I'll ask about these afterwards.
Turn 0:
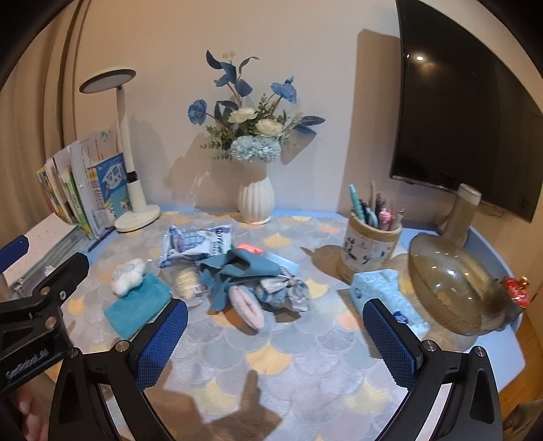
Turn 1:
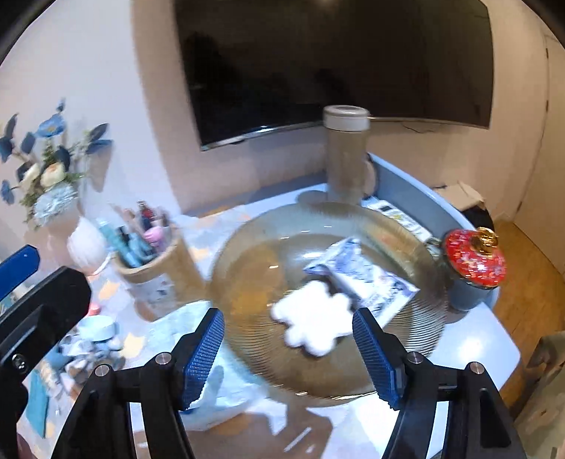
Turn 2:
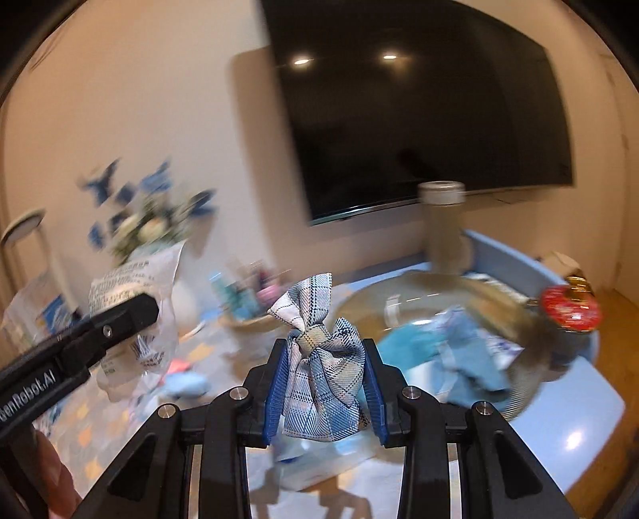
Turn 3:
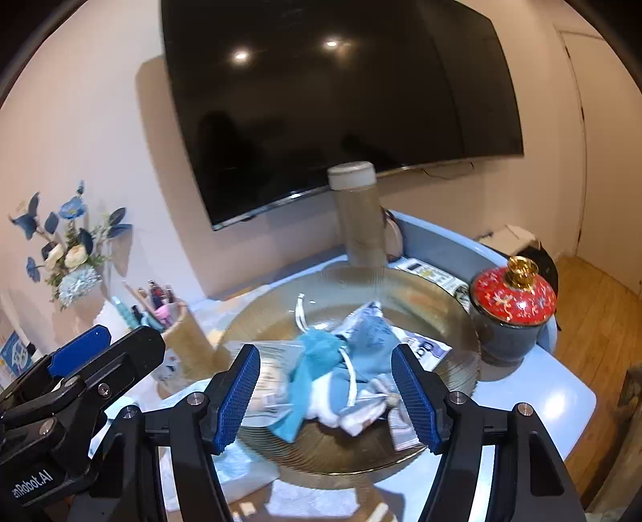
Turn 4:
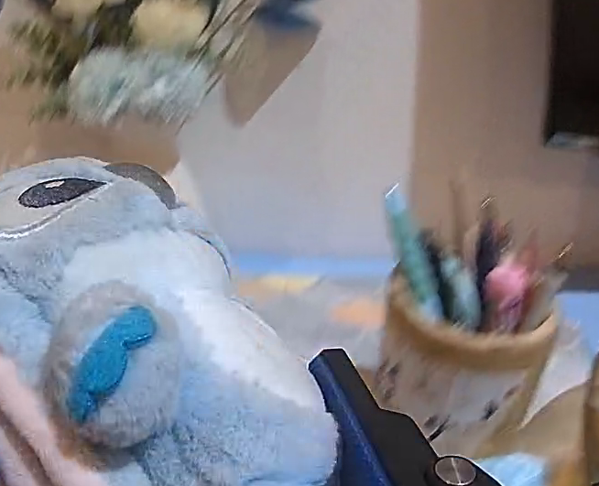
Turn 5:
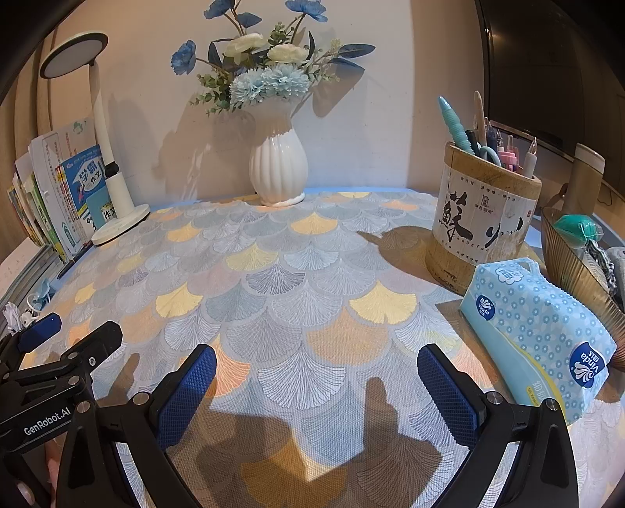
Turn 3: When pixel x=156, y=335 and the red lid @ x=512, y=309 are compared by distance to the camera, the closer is pixel x=156, y=335.
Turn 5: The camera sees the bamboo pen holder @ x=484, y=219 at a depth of 146mm.
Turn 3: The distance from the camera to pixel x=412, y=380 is 87mm.
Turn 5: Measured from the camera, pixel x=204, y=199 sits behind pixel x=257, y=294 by 230mm.
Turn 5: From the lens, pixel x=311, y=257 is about 247mm away.
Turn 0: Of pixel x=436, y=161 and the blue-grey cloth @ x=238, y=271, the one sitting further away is pixel x=436, y=161.
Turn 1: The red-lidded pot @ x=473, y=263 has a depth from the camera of 199mm.
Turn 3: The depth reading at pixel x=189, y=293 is 502mm.
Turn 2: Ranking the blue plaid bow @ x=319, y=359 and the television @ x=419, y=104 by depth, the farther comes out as the television.
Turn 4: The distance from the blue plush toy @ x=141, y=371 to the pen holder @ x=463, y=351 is 196mm.
